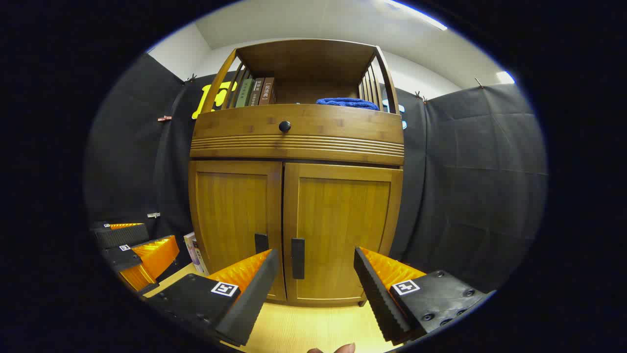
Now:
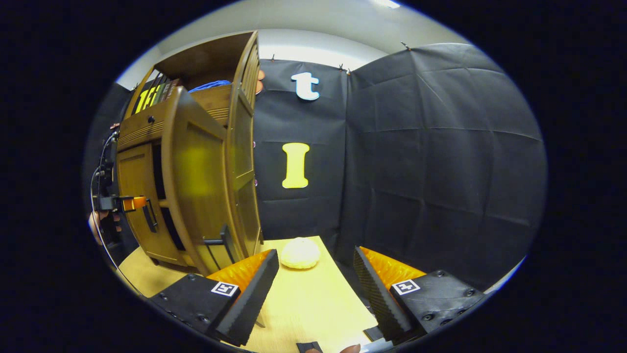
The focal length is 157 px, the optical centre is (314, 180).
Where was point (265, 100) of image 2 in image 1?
hidden
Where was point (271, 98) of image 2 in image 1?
hidden
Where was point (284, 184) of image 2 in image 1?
hidden
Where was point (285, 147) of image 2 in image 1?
hidden
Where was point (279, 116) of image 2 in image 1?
hidden
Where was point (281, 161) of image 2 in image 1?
hidden
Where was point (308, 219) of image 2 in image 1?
hidden
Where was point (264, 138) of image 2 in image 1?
hidden
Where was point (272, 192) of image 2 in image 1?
hidden
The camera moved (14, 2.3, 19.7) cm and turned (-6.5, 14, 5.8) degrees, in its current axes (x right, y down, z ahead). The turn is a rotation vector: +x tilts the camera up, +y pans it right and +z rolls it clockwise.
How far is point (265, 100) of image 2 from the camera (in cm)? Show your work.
Match in image 1: hidden, so can't triangulate
Depth ≈ 87.3 cm
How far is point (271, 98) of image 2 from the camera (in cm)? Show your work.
Match in image 1: hidden, so can't triangulate
Depth ≈ 88.6 cm
